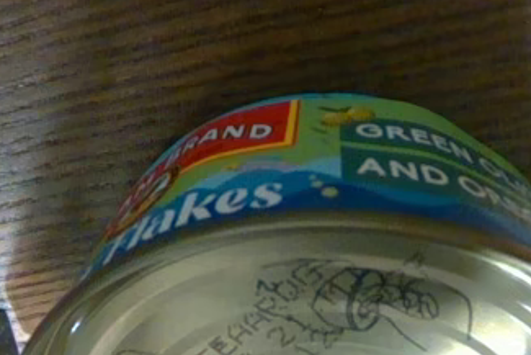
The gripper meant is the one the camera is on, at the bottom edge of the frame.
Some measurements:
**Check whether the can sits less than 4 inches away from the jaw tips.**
yes

